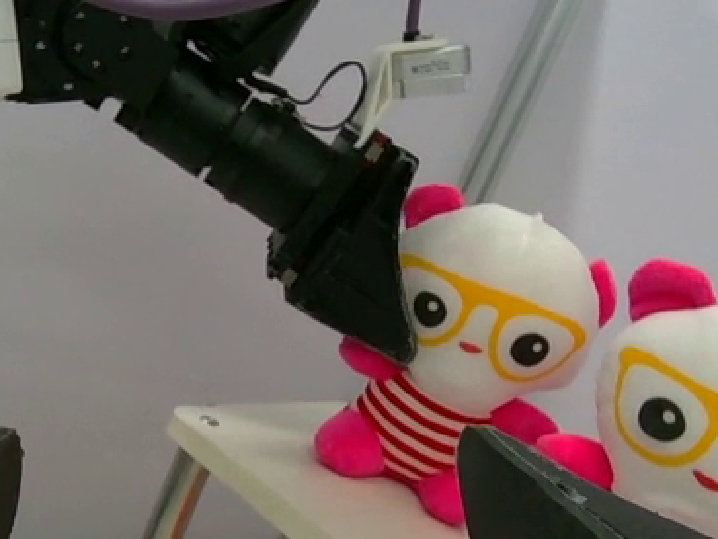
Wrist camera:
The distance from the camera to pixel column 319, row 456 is 466 millimeters.
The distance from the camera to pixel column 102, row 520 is 800 millimeters.
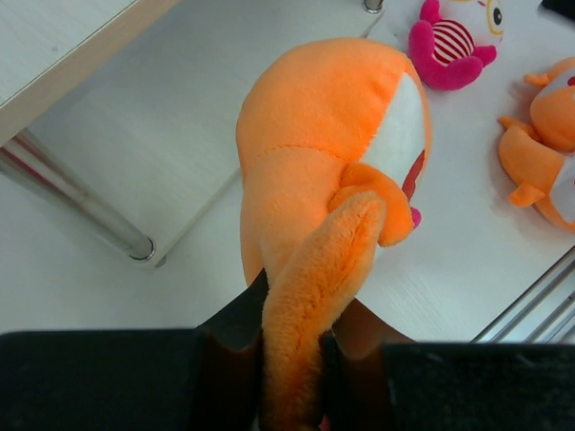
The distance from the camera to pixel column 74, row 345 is 34 millimeters.
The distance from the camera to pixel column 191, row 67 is 474 millimeters.
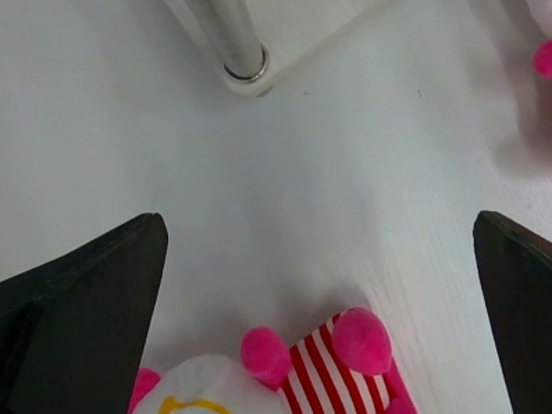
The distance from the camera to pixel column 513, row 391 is 119 millimeters.
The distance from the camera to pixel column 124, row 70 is 413 millimeters.
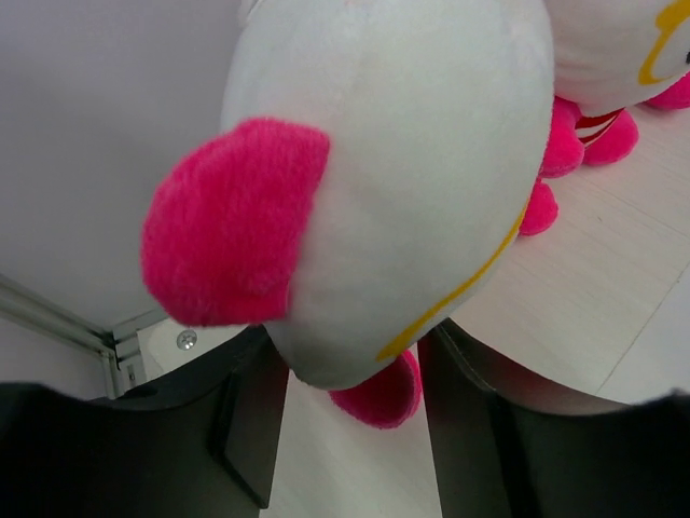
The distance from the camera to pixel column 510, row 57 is 73 millimeters.
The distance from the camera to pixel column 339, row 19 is 66 millimeters.
